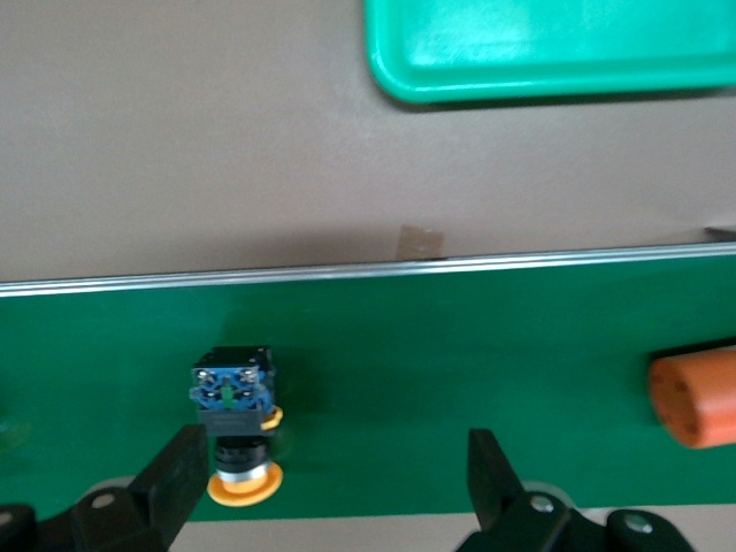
Quick one: depth of the surface at (85, 245)? In centimeters, please. Digits only. -> 30.1
Quick one: depth of the surface at (671, 447)? In centimeters, please. Digits only. -> 24.7
Quick one: depth of the surface at (376, 382)? In centimeters, please. Digits only. -> 24.2
Quick one: depth of the surface at (679, 372)? In centimeters, please. Digits only. -> 22.0
Quick one: depth of the surface at (13, 414)? In centimeters, please. Digits only. -> 25.1
